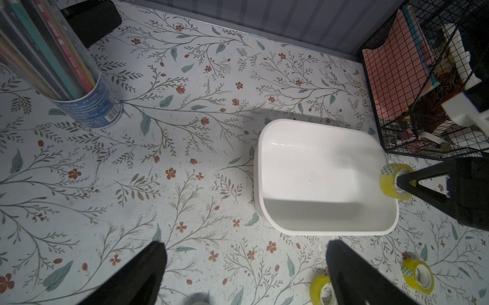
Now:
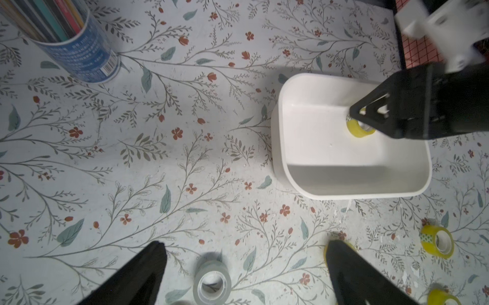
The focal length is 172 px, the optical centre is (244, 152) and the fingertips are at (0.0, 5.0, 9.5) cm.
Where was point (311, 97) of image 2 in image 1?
[292, 138]
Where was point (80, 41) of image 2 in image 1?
[90, 97]
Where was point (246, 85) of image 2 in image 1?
[236, 128]
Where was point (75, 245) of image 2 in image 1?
[61, 289]
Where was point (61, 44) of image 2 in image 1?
[73, 101]
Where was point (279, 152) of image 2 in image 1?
[258, 189]
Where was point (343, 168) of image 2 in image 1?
[321, 204]
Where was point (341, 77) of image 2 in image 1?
[314, 123]
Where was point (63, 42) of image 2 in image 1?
[75, 99]
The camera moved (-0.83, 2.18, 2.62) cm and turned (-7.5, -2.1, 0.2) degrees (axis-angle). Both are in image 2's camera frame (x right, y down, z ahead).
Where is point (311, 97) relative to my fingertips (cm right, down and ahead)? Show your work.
In image 1: (292, 138)
Lens distortion: small, but non-square pixels can throw off triangulation
Depth ≈ 29.0 cm
Right of the camera ≈ 11.4 cm
Down from the camera ≈ -8.7 cm
Offset = (right, down, depth) - fingertips = (11.4, -8.7, 29.0) - (0.0, 5.0, 9.5) = (11.4, -13.7, 19.5) cm
Would the fingertips close on that exact spot? no
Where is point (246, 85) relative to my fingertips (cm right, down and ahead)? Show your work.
In image 1: (236, 128)
Lens distortion: small, but non-square pixels can throw off triangulation
Depth ≈ 29.4 cm
Right of the camera ≈ 0.4 cm
Down from the camera ≈ -10.7 cm
Offset = (right, down, depth) - fingertips = (0.4, -10.7, 29.4) - (0.0, 5.0, 9.5) = (0.4, -15.7, 19.9) cm
Would the fingertips close on that exact spot? no
